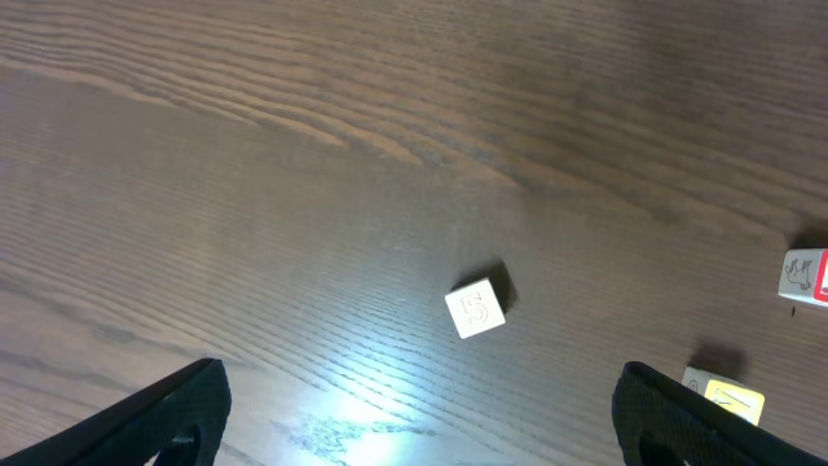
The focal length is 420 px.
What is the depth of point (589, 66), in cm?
29.7
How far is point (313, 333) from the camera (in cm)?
32.0
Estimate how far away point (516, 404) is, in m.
0.290
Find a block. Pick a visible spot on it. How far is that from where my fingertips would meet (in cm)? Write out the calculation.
Where the fingertips would meet: at (413, 382), depth ≈ 9.5 cm
Block: at (475, 311), depth ≈ 27.0 cm
Forward = object depth - fingertip depth = 27.0 - 9.5 = 17.5 cm
Right of the fingertips ≈ 3.8 cm
Down from the fingertips ≈ 1.6 cm
Distance = √(forward² + right² + down²) = √(17.5² + 3.8² + 1.6²) = 18.0 cm
